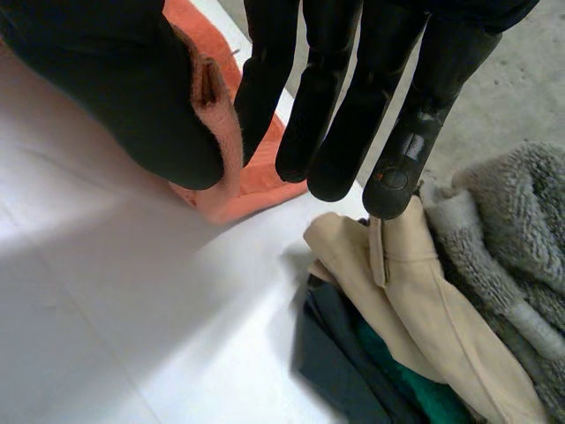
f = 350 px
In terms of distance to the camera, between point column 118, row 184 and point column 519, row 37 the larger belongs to point column 519, row 37.
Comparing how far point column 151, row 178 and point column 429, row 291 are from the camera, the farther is point column 151, row 178.
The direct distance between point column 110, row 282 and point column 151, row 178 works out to 8.6 cm.
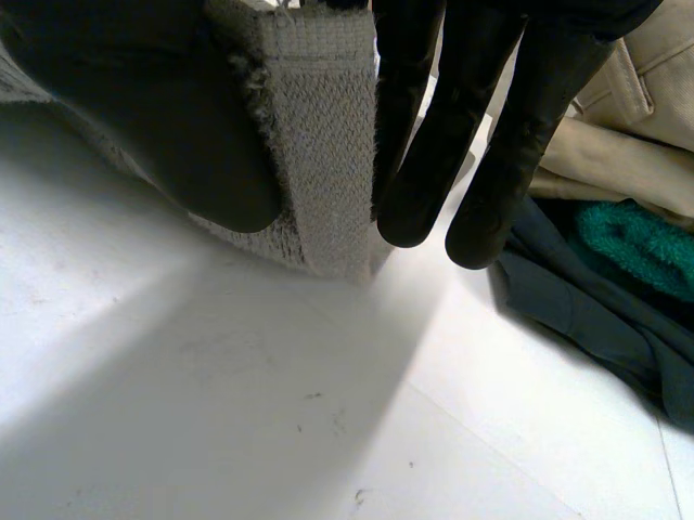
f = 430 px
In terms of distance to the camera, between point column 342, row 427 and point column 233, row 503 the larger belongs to point column 342, row 427.
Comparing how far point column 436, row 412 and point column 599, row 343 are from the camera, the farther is point column 599, row 343.
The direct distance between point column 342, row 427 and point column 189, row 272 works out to 7.8 cm.
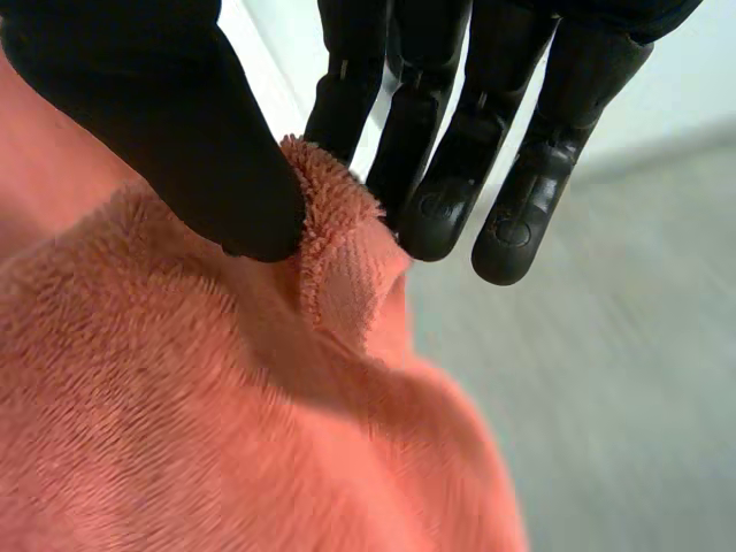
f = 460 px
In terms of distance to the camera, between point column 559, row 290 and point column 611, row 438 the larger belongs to point column 559, row 290.
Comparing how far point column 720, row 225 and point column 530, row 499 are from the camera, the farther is point column 720, row 225.
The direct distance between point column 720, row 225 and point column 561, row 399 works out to 37.5 cm.
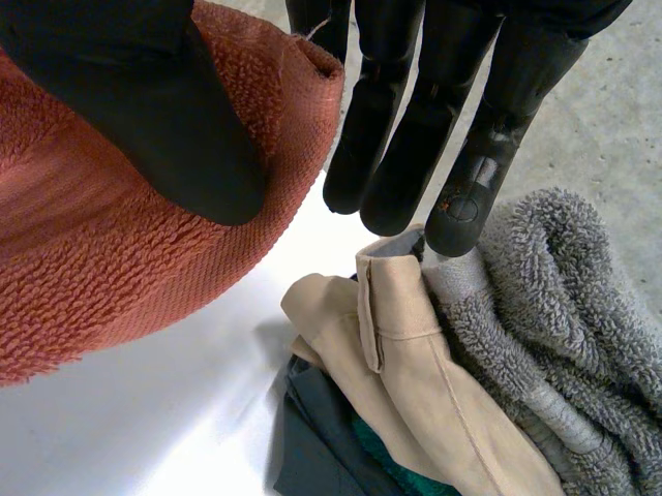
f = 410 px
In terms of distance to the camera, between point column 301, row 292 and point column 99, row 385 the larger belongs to point column 301, row 292.
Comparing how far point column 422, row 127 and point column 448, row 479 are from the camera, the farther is point column 448, row 479.
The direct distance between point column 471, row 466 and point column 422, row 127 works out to 14.5 cm.
